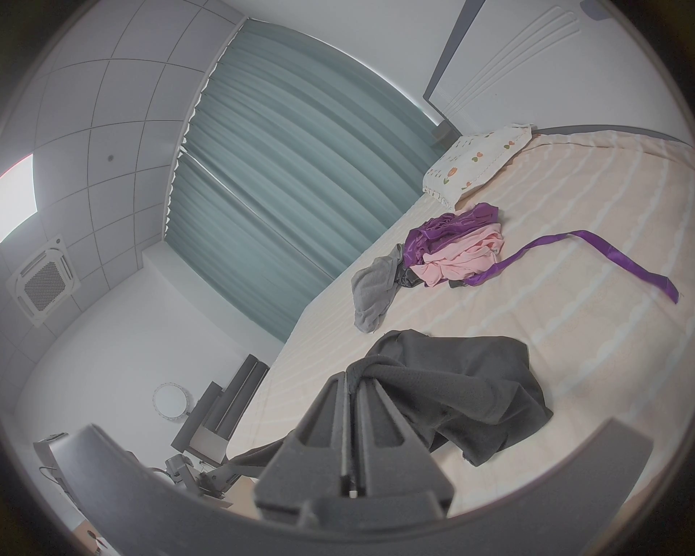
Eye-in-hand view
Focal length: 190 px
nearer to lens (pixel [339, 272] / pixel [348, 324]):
pixel [348, 324]
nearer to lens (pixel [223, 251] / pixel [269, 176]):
pixel [269, 176]
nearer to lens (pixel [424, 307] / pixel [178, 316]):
pixel [424, 307]
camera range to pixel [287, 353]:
1.17 m
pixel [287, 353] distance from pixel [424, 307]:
1.04 m
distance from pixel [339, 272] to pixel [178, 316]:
2.57 m
